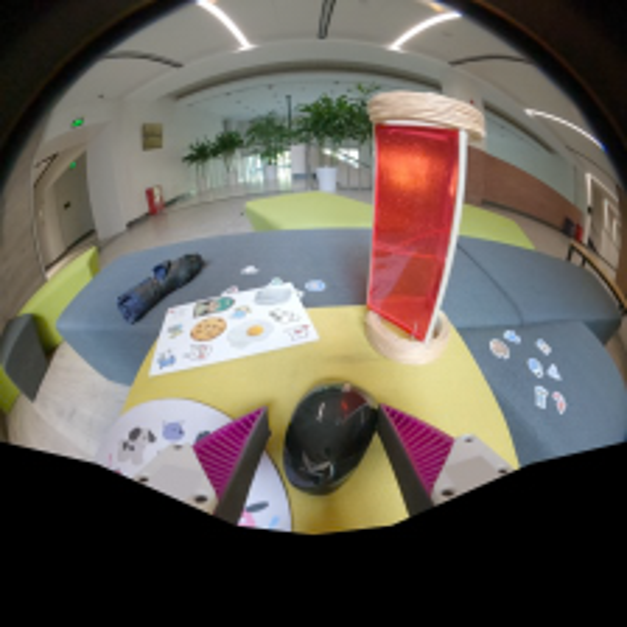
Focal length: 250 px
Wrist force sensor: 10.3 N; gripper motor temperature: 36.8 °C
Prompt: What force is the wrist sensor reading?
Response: The wrist force sensor reads 10.3 N.

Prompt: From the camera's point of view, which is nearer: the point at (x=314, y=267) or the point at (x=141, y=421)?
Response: the point at (x=141, y=421)

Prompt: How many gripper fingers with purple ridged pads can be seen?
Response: There are two gripper fingers with purple ridged pads.

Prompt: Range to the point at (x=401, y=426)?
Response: 11.9cm

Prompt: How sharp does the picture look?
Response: Somewhat soft and low-resolution.

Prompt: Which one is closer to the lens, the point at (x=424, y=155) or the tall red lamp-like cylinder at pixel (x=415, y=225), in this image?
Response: the point at (x=424, y=155)

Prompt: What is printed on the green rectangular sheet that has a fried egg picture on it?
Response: The sheet is actually white, and it shows colourful pictures including a cookie and a fried egg.

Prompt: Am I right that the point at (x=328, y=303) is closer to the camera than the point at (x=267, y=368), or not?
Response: no

